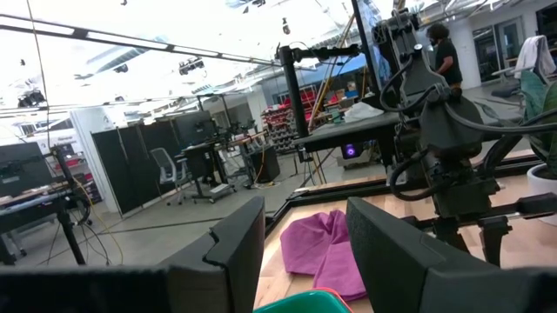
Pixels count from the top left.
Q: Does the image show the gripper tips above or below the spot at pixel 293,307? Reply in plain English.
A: The gripper tips appear above the spot at pixel 293,307 in the image.
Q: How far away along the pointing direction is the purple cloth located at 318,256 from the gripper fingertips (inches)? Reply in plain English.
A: In the pointing direction, the distance still to close between the jaws and the purple cloth located at 318,256 is 12.6 in.
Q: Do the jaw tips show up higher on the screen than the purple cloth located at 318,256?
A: Yes.
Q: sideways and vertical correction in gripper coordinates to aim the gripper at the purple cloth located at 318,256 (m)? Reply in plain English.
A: To line the gripper up with the purple cloth located at 318,256 in its own frame, it should move 0.055 m right and 0.281 m down.
